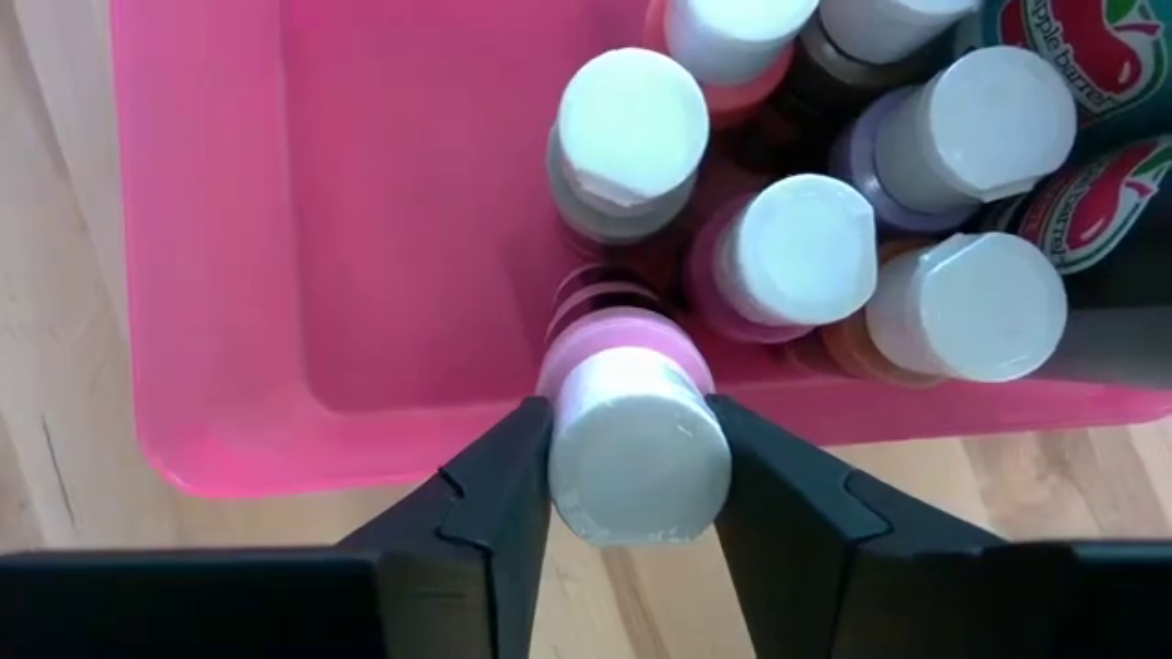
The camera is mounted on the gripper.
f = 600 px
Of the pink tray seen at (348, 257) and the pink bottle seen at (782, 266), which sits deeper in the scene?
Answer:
The pink tray.
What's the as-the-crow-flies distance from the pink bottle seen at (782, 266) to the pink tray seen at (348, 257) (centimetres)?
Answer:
~15.2 centimetres.
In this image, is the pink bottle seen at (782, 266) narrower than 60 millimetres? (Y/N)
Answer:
Y.
